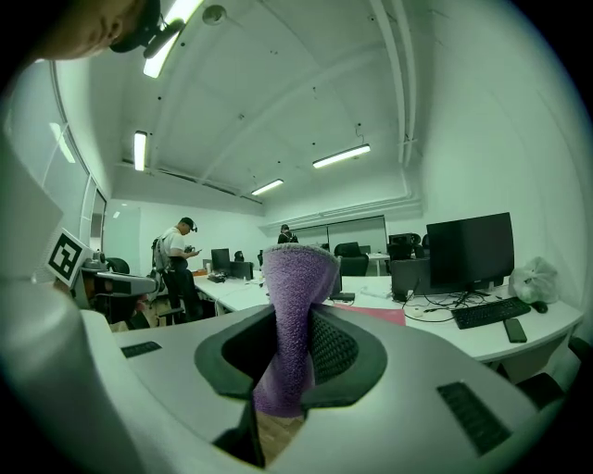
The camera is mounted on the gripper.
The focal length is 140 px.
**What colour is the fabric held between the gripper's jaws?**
Purple

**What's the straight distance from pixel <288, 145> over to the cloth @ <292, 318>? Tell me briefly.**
11.5 feet or so.

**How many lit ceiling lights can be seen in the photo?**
Four

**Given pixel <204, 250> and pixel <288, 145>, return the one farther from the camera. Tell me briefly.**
pixel <204, 250>

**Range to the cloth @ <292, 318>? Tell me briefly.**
Maybe 0.3 feet.

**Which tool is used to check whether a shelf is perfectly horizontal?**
A spirit level

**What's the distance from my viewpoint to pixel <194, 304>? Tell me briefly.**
4.2 feet, roughly.

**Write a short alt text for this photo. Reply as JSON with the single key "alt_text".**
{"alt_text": "Fisheye view from a gripper holding a fuzzy cloth in an office with white desks, computers and people in the background"}

